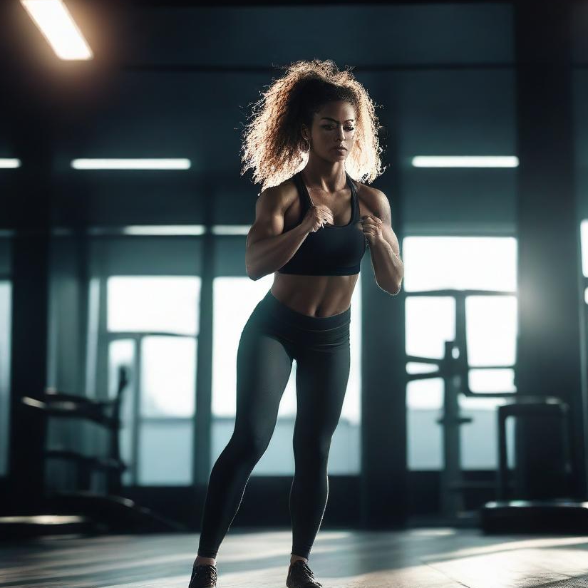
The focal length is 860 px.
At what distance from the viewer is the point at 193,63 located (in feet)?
19.7

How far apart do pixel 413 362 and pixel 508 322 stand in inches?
46.5

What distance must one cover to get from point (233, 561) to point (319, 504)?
1162 mm

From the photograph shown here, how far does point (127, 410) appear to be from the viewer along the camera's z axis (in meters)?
7.81

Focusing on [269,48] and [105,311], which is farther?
[105,311]

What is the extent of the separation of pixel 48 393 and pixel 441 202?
4130 mm

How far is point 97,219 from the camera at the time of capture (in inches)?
338

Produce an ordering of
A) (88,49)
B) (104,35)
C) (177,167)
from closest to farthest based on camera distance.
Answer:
(88,49) < (104,35) < (177,167)

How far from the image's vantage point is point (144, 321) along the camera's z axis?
318 inches

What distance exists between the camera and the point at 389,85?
6.24 meters

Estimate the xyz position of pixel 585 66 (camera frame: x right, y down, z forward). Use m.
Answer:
(1.99, -1.55, 5.90)

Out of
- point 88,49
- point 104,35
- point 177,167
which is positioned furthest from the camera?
point 177,167

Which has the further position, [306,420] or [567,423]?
[567,423]

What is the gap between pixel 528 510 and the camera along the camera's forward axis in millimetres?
4554

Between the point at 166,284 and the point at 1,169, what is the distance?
177cm

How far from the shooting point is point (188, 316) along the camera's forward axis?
26.4 ft

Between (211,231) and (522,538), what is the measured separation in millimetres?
5116

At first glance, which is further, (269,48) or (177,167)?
(177,167)

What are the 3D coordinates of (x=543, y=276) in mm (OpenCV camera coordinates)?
(1505, -103, 5176)

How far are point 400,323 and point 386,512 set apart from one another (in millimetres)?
1590

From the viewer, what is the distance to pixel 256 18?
5306mm

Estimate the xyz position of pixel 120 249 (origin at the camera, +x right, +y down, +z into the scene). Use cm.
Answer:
(-173, -45, 865)

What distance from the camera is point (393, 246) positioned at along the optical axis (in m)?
2.09
